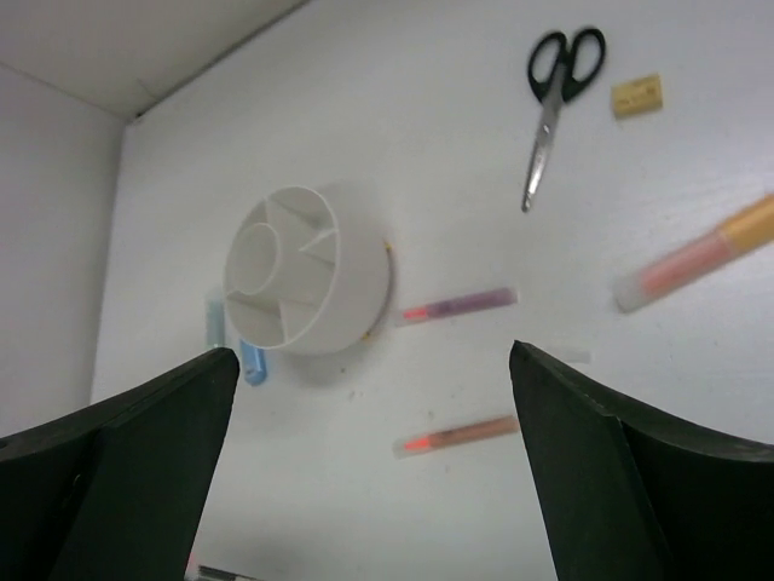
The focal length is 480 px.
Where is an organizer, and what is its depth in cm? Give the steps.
Position in the image: (357, 309)
Opposite edges: (308, 189), (308, 355)
Size in pixels = 355 − 189 = 166 px
Actual size ≈ 14.6 cm
Distance from the camera = focal length × actual size / size in pixels = 480 × 14.6 / 166 = 42.2 cm
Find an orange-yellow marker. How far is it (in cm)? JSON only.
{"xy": [695, 254], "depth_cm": 30.9}
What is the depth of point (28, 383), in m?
0.720
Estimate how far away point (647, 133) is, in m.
0.353
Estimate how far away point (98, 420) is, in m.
0.087
